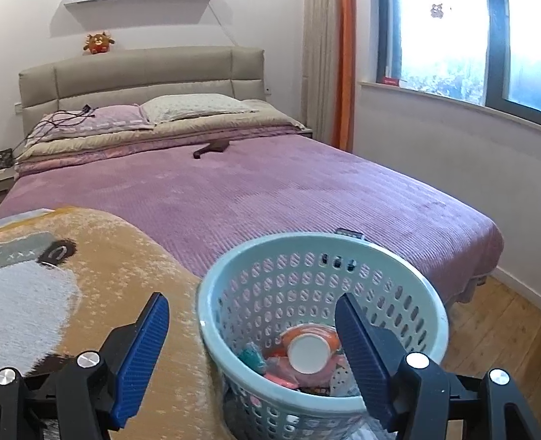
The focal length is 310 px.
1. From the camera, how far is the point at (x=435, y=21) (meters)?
1.546 m, roughly.
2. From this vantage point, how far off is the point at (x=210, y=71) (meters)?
The point at (x=210, y=71) sits about 2.124 m away.
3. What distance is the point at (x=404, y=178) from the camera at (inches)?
The point at (x=404, y=178) sits about 50.2 in away.
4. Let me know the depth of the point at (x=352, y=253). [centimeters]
The camera is 41.4 cm from the point at (x=352, y=253).
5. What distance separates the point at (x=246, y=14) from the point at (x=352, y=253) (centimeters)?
~255.5 cm
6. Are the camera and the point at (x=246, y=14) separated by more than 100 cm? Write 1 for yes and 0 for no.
1
